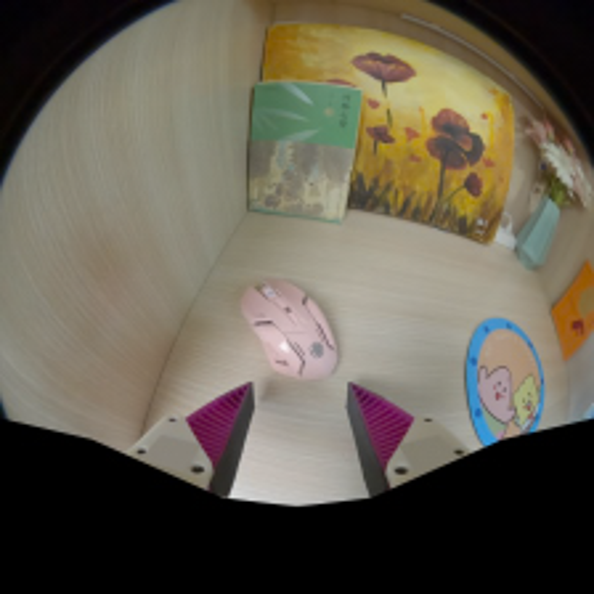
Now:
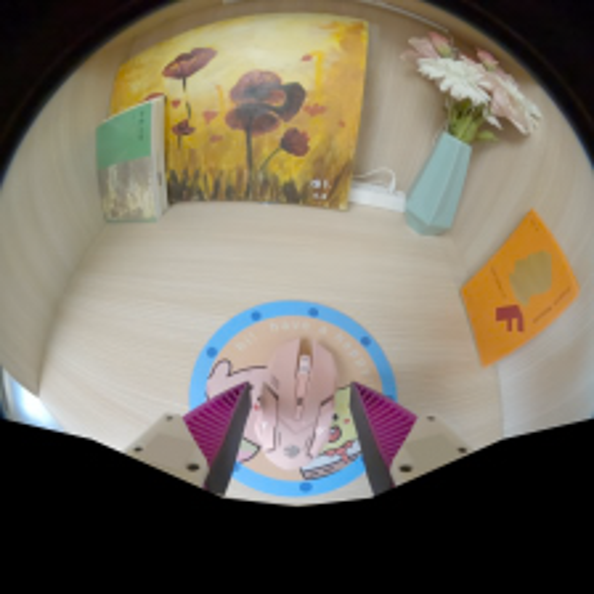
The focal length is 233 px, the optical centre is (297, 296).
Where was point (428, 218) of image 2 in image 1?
[535, 258]
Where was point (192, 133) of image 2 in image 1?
[390, 144]
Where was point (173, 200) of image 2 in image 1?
[353, 205]
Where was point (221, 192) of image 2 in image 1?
[408, 211]
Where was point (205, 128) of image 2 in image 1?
[405, 144]
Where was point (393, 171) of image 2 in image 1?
[510, 216]
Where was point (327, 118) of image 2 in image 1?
[494, 172]
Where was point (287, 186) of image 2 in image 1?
[462, 219]
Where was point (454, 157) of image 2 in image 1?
[553, 218]
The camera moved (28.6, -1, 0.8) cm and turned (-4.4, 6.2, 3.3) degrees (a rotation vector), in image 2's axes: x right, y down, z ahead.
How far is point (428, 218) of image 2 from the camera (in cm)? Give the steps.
In image 1: (535, 258)
Lens distortion: too large to triangulate
Depth ≈ 33.1 cm
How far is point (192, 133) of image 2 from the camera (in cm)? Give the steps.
In image 1: (390, 144)
Lens distortion: too large to triangulate
Depth ≈ 28.7 cm
